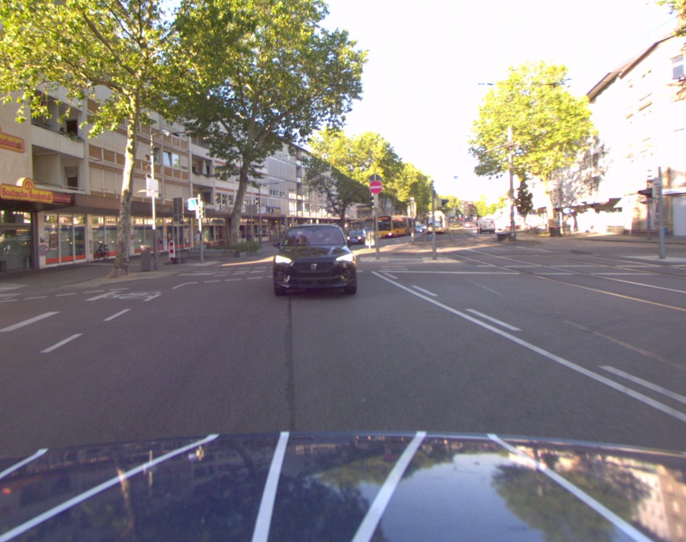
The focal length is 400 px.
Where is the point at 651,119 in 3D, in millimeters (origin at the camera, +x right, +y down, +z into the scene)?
(24566, -12549, 35938)

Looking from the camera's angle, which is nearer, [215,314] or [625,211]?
[215,314]

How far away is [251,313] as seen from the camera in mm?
7995

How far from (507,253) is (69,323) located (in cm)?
2035

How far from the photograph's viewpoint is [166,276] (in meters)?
14.7

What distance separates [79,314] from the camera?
8.00m

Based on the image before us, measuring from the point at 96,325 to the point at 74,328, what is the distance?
39cm

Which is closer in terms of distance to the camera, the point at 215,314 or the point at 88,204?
the point at 215,314

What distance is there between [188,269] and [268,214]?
3102cm

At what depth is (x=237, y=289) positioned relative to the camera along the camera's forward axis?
11.1 m

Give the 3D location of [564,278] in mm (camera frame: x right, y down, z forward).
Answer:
(6178, 139, 12780)

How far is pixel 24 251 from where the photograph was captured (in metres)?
17.4

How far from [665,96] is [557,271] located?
28.3 m

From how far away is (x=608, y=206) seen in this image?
46.6 m

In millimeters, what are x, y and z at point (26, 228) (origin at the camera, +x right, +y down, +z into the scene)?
(-14902, -1925, 16782)

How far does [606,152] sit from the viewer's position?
45.9m

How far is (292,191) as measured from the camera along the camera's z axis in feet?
200

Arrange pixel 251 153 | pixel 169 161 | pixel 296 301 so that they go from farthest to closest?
pixel 169 161 → pixel 251 153 → pixel 296 301

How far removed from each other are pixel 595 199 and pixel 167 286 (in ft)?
153

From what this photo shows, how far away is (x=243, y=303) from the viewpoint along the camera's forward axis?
8.85 m

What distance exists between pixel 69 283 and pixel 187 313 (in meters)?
8.75

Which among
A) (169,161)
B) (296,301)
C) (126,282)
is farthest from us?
(169,161)

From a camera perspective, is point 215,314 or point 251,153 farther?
point 251,153
